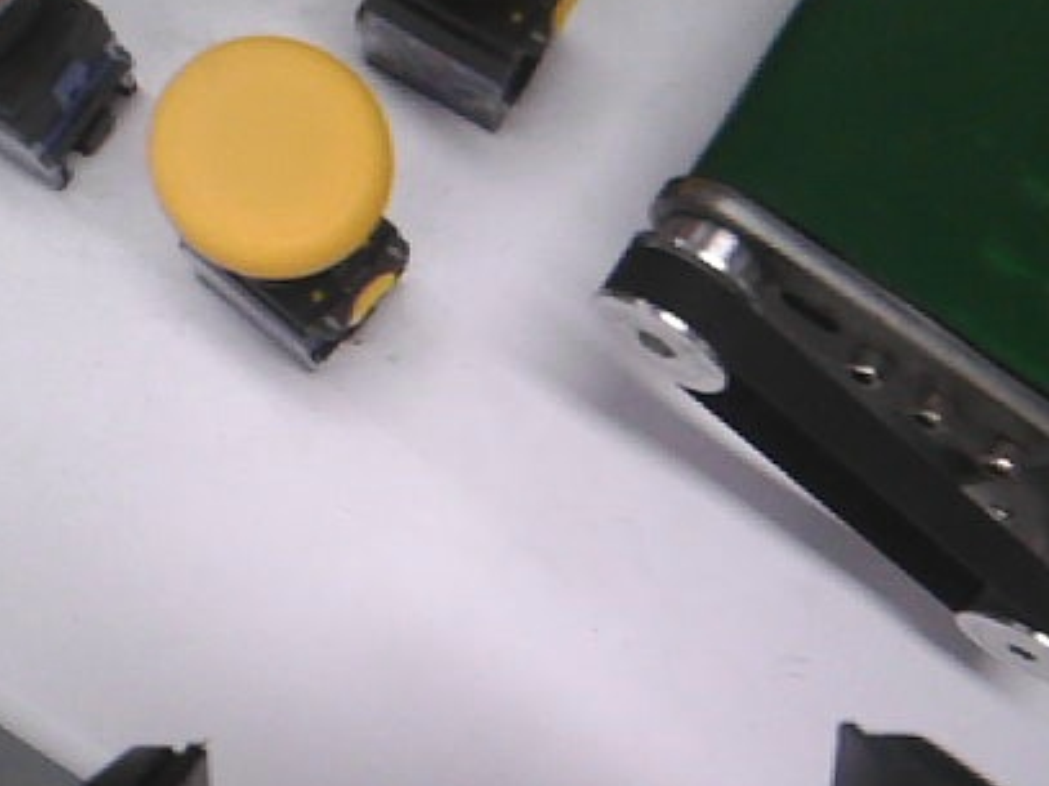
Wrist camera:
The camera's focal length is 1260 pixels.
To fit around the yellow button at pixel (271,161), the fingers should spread 4 cm.
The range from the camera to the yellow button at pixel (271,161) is 20 cm.
